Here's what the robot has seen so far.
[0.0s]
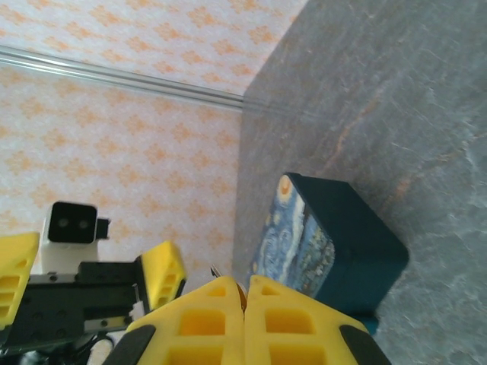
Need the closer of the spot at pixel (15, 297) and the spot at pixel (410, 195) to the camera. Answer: The spot at pixel (15, 297).
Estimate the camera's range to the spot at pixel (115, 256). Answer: 73.3 centimetres.
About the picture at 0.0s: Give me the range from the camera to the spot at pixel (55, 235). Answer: 27.6 centimetres.
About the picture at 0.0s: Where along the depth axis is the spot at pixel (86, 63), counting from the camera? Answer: 76.0 centimetres.
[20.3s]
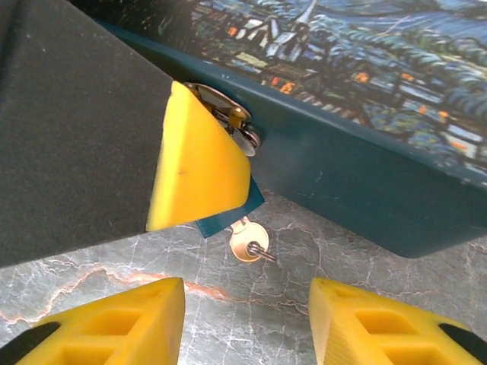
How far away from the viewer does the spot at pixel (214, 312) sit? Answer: 14.8 centimetres.
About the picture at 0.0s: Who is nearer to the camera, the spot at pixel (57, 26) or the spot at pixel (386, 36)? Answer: The spot at pixel (386, 36).
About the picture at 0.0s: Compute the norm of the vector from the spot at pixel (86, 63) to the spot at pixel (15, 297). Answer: 73.2 centimetres.
